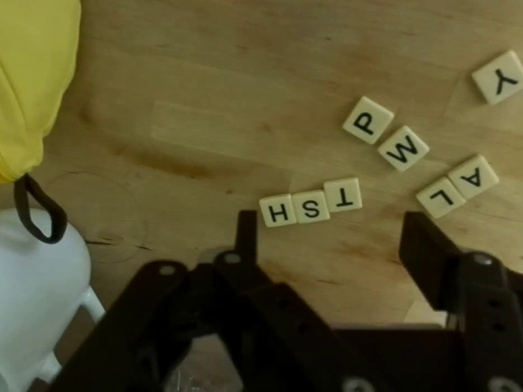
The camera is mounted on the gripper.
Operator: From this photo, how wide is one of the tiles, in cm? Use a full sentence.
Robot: One of the tiles is roughly 1.8 centimeters across.
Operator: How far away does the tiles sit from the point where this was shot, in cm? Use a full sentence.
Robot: The tiles sit 23.3 centimeters from the camera.
